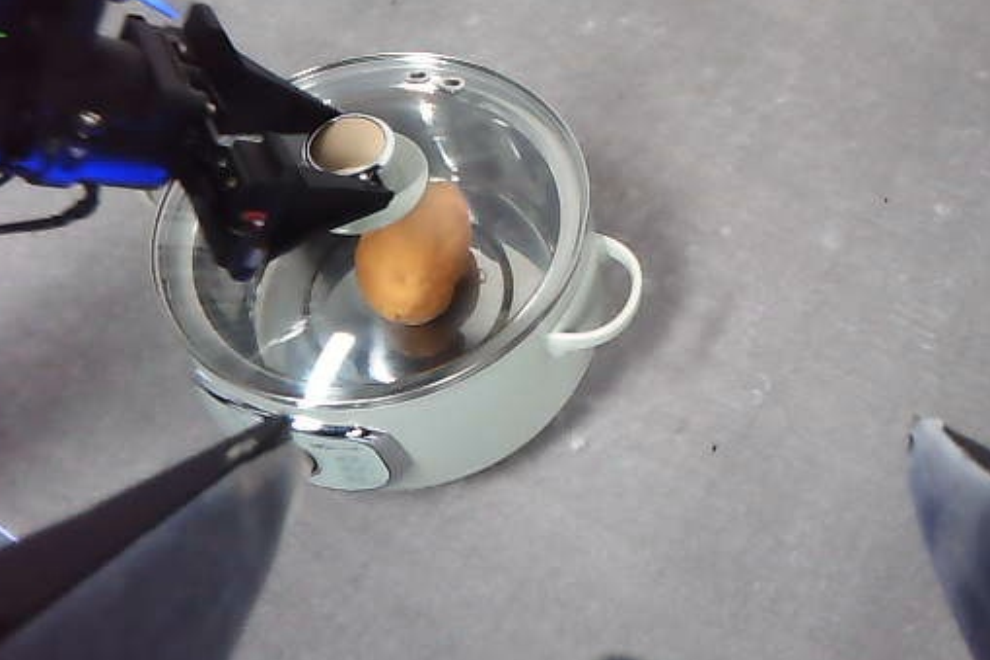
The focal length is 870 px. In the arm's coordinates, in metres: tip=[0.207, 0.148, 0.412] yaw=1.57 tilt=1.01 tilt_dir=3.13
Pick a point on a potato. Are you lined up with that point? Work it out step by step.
Potato: pixel (419, 257)
Where the gripper would land if lowered vertically: below the picture
Gap right in the picture ≈ -0.102 m
Gap up in the picture ≈ 0.252 m
Picture right, in the arm's axes = (cos(yaw), sin(yaw)) = (cos(1.57), sin(1.57)) = (0.001, 1.000)
Picture up, in the arm's axes = (-sin(yaw), cos(yaw)) = (-1.000, 0.001)
Move = gap right × picture right + gap up × picture up = -0.102 × (0.001, 1.000) + 0.252 × (-1.000, 0.001) = (-0.252, -0.102) m
New position = tip + move = (0.207, 0.148) + (-0.252, -0.102) = (-0.045, 0.046) m
Length of the move = √((-0.252)² + (-0.102)²) = 0.272 m
Lined up (within 0.02 m)? 0.272 ≥ 0.02, so no
